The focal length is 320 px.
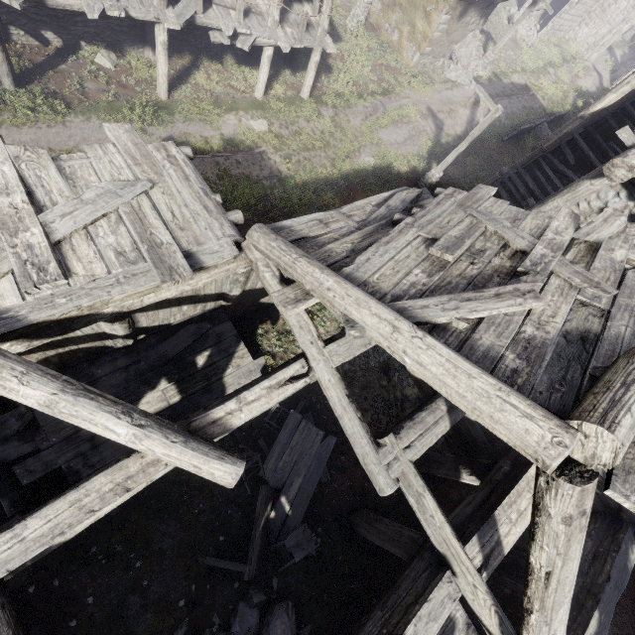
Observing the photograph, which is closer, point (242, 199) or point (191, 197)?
point (191, 197)

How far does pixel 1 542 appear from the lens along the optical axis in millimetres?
3332

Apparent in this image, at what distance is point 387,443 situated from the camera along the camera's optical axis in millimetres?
5324

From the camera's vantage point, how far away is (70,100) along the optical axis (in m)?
11.1

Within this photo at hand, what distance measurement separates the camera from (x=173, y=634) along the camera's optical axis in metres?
6.54

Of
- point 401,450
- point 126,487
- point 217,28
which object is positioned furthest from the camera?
point 217,28

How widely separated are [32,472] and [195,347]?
3603 millimetres

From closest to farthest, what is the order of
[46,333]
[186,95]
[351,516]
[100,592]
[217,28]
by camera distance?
[46,333]
[100,592]
[351,516]
[217,28]
[186,95]

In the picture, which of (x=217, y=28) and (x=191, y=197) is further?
(x=217, y=28)

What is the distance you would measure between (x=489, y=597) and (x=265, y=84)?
60.5ft

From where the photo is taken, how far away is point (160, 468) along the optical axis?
4051 mm

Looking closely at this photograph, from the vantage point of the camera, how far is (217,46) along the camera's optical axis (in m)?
14.2

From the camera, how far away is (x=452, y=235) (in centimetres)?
518

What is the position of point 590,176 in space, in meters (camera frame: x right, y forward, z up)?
(6.72, 7.81, 3.48)

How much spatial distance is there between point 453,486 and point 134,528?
8724 mm

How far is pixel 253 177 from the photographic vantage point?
42.3 ft

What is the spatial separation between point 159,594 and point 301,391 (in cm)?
554

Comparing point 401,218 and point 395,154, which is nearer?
point 401,218

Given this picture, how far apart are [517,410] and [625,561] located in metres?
6.87

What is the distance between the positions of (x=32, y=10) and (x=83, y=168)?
10861 mm

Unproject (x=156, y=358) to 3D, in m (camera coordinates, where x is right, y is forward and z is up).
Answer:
(-3.63, 7.15, -0.93)

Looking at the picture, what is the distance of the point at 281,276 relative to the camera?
18.2ft

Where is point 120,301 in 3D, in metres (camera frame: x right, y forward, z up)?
(-2.99, 4.82, 0.25)
